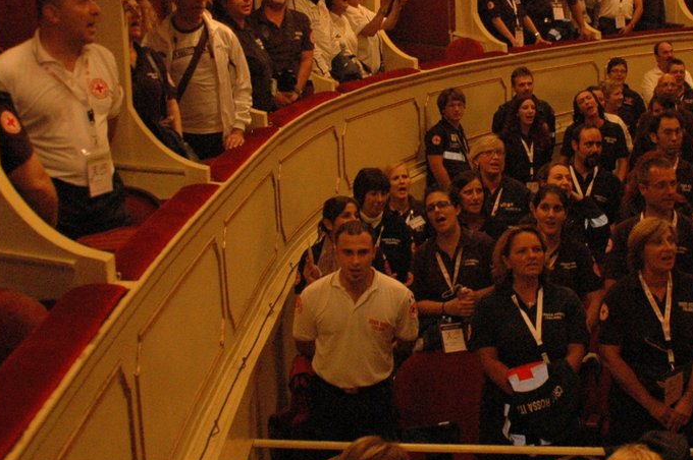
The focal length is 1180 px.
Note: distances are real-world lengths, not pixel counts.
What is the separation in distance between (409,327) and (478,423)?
675 mm

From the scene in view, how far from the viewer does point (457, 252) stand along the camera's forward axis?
20.2 ft

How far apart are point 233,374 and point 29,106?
1482 mm

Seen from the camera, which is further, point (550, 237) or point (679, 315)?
point (550, 237)

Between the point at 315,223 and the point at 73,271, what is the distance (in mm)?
3944

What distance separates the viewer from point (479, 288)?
19.5 ft

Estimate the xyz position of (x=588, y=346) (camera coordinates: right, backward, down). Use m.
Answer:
(1.22, -5.91, 0.59)

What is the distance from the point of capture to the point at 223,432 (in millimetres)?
4707

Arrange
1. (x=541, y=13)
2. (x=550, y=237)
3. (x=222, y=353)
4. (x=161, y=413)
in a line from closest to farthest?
(x=161, y=413) → (x=222, y=353) → (x=550, y=237) → (x=541, y=13)

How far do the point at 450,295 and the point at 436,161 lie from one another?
2784 mm

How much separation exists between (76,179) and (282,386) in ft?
7.82

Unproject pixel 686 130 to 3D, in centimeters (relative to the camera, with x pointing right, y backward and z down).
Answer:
(267, -903, -78)

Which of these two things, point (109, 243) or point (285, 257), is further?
point (285, 257)

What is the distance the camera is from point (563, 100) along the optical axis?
12490mm

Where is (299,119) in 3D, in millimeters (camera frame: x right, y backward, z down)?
(-266, -6916, -643)

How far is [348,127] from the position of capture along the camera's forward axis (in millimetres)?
8255

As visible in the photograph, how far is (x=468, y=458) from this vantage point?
5.39 meters

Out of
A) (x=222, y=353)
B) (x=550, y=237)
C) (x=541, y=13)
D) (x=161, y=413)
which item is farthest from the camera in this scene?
(x=541, y=13)

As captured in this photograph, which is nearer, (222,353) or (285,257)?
(222,353)

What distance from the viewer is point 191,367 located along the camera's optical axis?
446 cm

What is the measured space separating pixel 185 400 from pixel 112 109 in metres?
1.17

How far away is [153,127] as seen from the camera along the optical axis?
5.82 m

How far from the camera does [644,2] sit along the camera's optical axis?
15.1m
